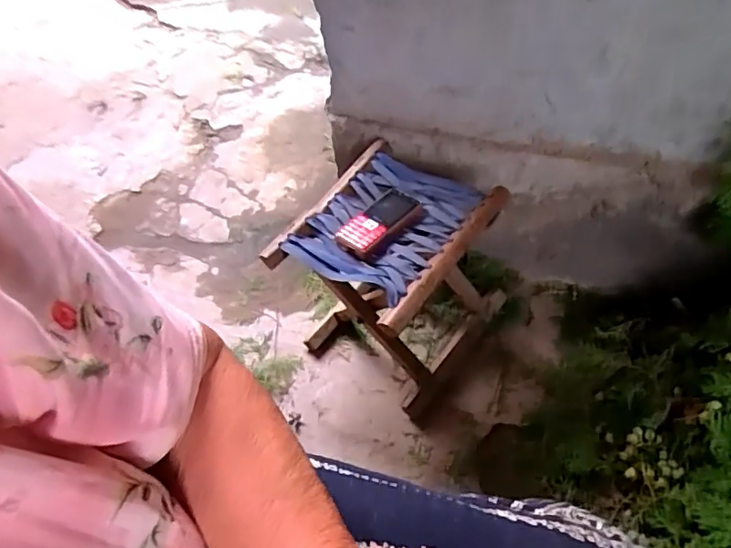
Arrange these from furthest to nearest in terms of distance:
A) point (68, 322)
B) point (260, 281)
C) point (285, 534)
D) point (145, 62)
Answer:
point (145, 62) > point (260, 281) > point (285, 534) > point (68, 322)

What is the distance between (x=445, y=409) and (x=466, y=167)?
1.206 feet

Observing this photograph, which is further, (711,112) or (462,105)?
(462,105)

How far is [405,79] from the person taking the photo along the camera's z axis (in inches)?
30.71

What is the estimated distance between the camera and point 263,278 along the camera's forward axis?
3.251 feet

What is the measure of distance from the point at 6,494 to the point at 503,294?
789 mm

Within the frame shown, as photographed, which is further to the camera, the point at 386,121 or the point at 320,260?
the point at 386,121

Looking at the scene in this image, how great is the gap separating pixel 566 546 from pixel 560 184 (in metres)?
0.590

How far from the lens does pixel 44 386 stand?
0.679 feet

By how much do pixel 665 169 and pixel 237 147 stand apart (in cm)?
87.2

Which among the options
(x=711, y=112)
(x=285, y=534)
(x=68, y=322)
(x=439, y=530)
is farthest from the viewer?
(x=711, y=112)

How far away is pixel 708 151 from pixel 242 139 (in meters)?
0.930

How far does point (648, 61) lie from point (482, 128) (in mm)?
231

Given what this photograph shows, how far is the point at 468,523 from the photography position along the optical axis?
0.986 ft

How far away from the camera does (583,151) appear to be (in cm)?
74.1

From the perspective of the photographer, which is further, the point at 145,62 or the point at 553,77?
the point at 145,62

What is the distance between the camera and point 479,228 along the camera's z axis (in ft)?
2.358

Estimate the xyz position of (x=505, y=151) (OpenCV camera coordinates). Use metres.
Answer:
(0.205, -0.179, 0.781)

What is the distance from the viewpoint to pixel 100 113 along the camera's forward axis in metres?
1.365

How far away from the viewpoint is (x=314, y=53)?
1.423 meters

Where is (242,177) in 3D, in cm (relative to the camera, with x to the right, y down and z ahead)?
(-25.9, -20.4, 116.4)

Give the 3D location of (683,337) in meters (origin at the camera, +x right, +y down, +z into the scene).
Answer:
(0.430, 0.086, 0.712)

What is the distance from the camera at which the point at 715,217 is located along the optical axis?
0.690 m
